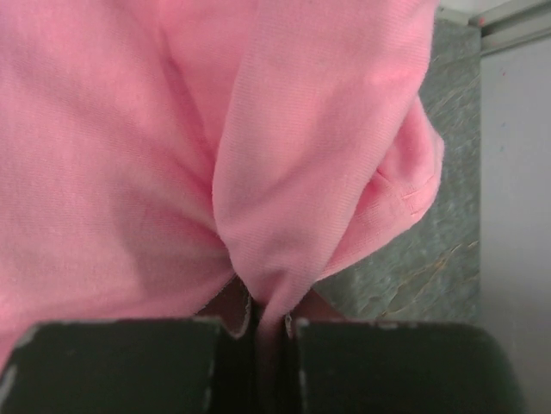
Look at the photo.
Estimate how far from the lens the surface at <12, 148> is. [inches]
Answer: 4.0
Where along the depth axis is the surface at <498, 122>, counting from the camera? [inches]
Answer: 11.0
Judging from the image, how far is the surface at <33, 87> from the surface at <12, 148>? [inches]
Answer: 0.8
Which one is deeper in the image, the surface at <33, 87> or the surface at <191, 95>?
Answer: surface at <191, 95>
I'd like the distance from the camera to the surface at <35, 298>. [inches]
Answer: 4.3
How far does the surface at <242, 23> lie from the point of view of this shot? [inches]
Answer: 4.5
